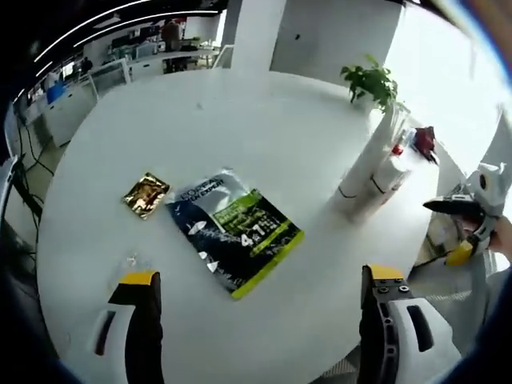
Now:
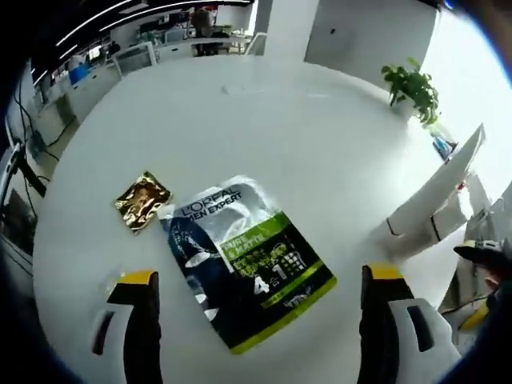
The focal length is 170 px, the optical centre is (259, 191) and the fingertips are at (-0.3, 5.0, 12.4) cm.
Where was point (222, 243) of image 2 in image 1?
[214, 213]
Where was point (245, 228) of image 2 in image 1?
[229, 202]
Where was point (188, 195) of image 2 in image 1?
[184, 185]
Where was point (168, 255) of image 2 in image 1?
[174, 229]
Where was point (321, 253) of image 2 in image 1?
[288, 215]
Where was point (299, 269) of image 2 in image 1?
[273, 227]
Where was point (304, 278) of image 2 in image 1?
[278, 233]
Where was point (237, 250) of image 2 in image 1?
[225, 217]
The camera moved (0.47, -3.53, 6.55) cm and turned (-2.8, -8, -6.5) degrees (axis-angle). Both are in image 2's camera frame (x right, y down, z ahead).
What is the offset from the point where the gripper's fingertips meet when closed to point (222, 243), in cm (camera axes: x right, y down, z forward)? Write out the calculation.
Match in image 1: (214, 213)
Lens distortion: small
Without the rotation = (214, 213) rotated by (2.8, 8, 6.5) degrees = (237, 200)
Shift in y = 200 − 243 = -43 px
Pixels from centre = 200 − 191 = 9 px
Depth = (focal length × move down − pixels from centre × move ahead) ÷ shift = (170 × (-3.53) − 9 × 6.55) ÷ (-43) = (-600.1 − 58.95) ÷ (-43) = -659.05 ÷ (-43) = 15.3 cm
Right of the camera ≈ -3.5 cm
Down from the camera ≈ 4.9 cm
From the fingertips = (right, down, depth) − fingertips = (-3.5, 4.9, 15.3) − (-0.3, 5.0, 12.4) = (-3.2, -0.1, 2.9) cm
Between the fingers? no
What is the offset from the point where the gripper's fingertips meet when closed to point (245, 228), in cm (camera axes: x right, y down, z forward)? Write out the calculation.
Match in image 1: (229, 202)
Lens distortion: small
Without the rotation = (229, 202) rotated by (2.8, 8, 6.5) degrees = (252, 192)
Shift in y = 192 − 228 = -36 px
Pixels from centre = 192 − 191 = 1 px
Depth = (focal length × move down − pixels from centre × move ahead) ÷ shift = (170 × (-3.53) − 1 × 6.55) ÷ (-36) = (-600.1 − 6.55) ÷ (-36) = -606.65 ÷ (-36) = 16.9 cm
Right of the camera ≈ -1.5 cm
Down from the camera ≈ 3.8 cm
From the fingertips = (right, down, depth) − fingertips = (-1.5, 3.8, 16.9) − (-0.3, 5.0, 12.4) = (-1.2, -1.2, 4.5) cm
Between the fingers? no
